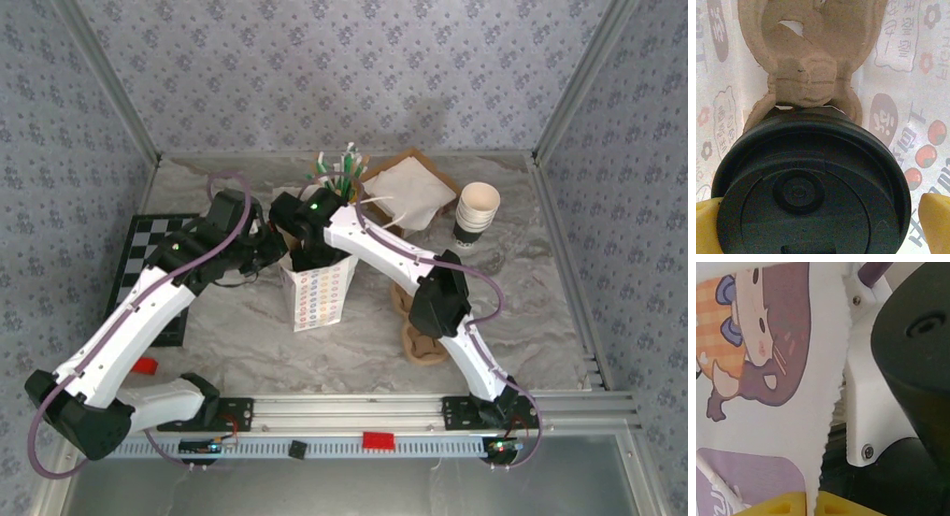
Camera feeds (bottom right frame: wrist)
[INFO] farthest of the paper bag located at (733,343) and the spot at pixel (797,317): the paper bag located at (733,343)
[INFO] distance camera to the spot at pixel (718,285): 11.6 cm
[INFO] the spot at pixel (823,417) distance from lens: 8.2 cm
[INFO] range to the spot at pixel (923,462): 13.3 cm
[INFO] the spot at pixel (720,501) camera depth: 13.3 cm
